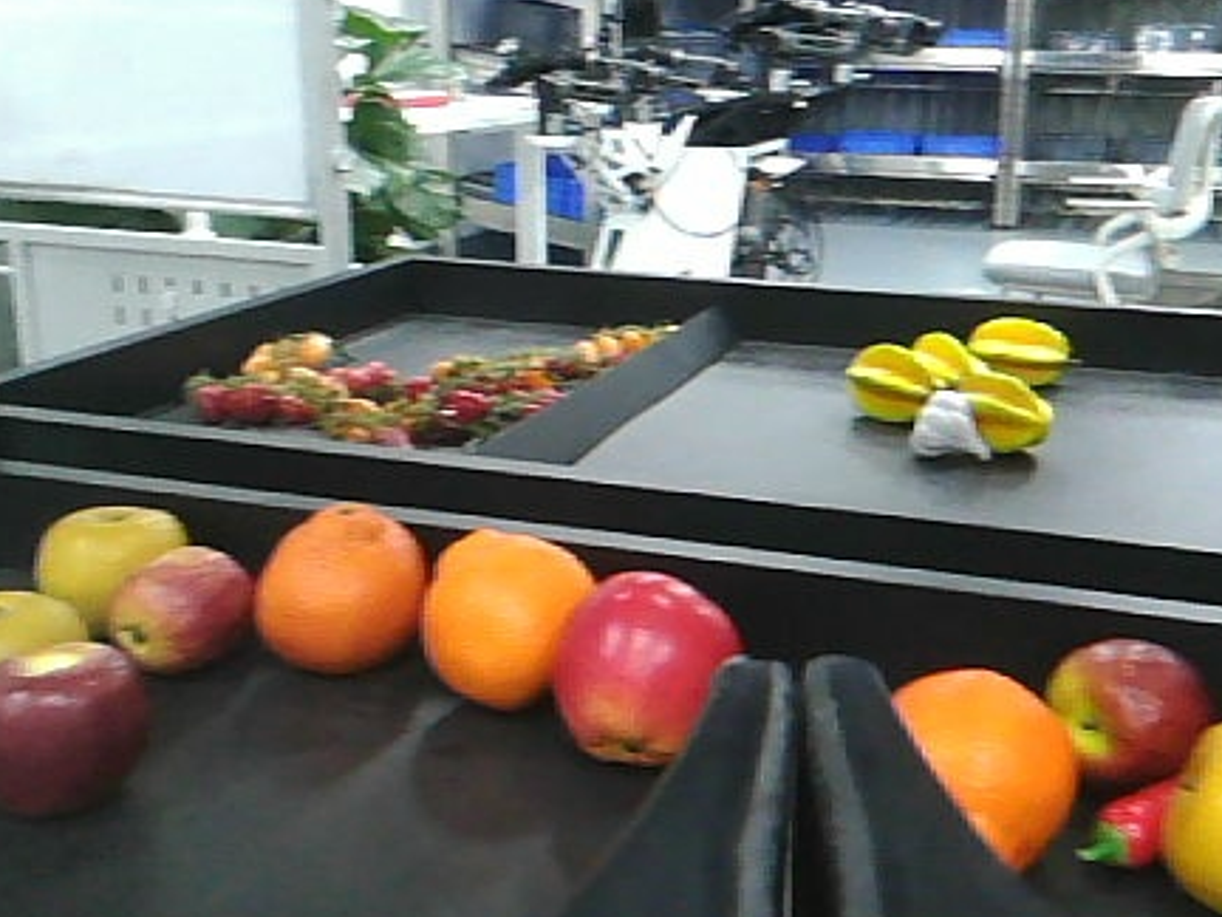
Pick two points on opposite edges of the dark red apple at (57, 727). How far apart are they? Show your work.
Actual span ≈ 7.7 cm
Edges: (57, 646), (57, 813)
Span in the image = 813 − 646 = 167 px
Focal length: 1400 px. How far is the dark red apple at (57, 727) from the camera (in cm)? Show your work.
Depth = focal length × actual span / span in the image = 1400 × 7.7 / 167 = 64.6 cm
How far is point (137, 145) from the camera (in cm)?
165.2
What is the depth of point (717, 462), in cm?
118.3
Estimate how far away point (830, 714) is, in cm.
10.4
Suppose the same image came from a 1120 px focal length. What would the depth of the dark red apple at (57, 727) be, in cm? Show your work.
Depth = focal length × actual span / span in the image = 1120 × 7.7 / 167 = 51.6 cm
